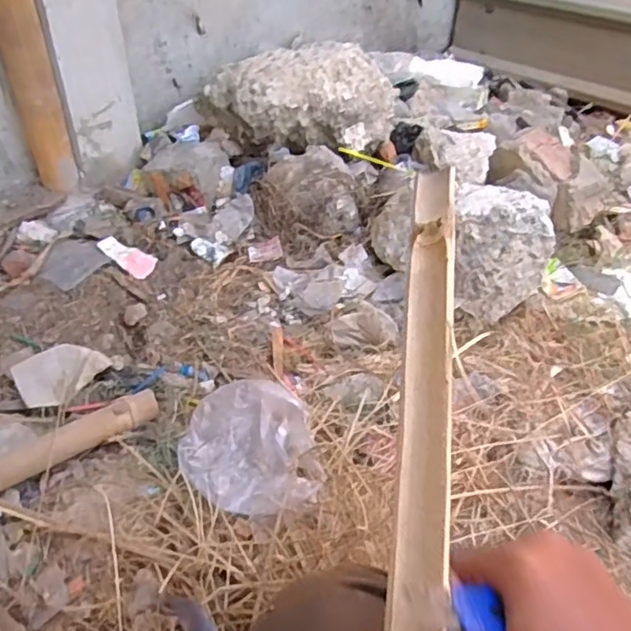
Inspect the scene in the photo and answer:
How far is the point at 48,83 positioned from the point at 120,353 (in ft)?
2.022

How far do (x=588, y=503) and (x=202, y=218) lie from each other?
972mm

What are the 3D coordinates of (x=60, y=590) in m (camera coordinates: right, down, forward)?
(-0.325, 0.351, 0.759)

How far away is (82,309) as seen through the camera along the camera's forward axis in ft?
3.788

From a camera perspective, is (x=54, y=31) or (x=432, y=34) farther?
(x=432, y=34)

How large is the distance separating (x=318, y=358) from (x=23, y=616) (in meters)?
0.586

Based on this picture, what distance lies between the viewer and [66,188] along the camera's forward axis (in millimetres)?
1411

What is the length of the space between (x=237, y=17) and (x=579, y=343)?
117.4 cm

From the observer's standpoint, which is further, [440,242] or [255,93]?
[255,93]

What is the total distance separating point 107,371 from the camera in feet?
3.295

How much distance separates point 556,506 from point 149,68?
1.300m

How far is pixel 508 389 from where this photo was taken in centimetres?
104.0

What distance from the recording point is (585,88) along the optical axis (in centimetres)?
183.6

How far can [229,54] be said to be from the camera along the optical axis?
5.236 feet

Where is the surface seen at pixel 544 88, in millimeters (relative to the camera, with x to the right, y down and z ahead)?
(732, -727, 1899)

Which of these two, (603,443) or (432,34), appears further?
(432,34)

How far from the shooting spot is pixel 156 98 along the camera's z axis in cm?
149.6

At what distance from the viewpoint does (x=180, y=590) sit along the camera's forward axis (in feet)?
2.457

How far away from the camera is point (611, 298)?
1244 mm

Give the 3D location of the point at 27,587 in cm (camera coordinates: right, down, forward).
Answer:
(-36.9, 34.8, 76.2)

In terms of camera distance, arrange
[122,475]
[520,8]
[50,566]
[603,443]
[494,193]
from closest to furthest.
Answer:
[50,566] → [122,475] → [603,443] → [494,193] → [520,8]

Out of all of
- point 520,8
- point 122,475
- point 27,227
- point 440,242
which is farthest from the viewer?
point 520,8

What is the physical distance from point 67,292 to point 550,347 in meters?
0.950
